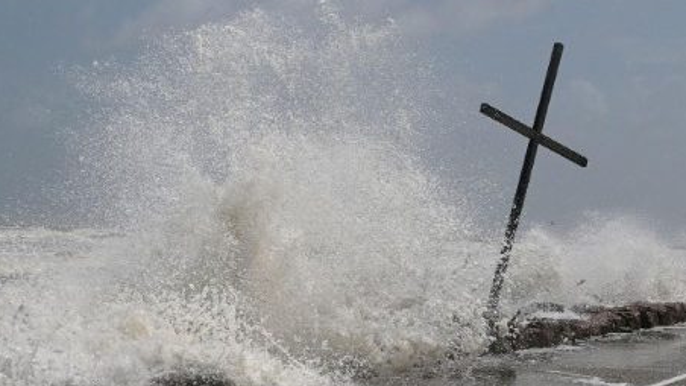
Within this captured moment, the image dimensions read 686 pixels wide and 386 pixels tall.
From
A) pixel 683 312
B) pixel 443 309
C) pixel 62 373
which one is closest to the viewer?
pixel 62 373

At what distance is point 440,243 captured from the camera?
41.2 feet

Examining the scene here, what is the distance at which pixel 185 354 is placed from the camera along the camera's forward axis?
779 centimetres

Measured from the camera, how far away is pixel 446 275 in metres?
12.1

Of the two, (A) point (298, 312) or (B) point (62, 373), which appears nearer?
(B) point (62, 373)

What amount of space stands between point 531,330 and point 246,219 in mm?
3387

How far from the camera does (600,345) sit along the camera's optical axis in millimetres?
12788

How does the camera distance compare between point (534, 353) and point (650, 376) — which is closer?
point (650, 376)

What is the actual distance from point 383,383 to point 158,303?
1.93 metres

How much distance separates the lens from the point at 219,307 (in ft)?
30.0

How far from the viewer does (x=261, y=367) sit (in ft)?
25.6

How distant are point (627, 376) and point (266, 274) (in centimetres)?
343

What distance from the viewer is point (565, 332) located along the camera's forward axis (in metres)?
13.0

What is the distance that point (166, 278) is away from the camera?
10.8 m

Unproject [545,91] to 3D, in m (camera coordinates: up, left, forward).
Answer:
(1.08, -2.17, 12.15)

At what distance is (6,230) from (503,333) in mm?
46989

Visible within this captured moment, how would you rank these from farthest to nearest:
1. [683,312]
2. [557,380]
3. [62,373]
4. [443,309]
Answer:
[683,312]
[443,309]
[557,380]
[62,373]

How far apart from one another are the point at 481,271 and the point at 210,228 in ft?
24.7

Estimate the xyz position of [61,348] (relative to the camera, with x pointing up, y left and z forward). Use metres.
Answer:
(-1.04, 1.89, 7.46)

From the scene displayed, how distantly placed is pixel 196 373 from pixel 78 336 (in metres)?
1.13

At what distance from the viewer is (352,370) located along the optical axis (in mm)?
9466

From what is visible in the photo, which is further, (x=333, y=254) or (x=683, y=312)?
(x=683, y=312)

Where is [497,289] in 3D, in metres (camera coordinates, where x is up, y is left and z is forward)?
(-1.01, -1.61, 11.86)
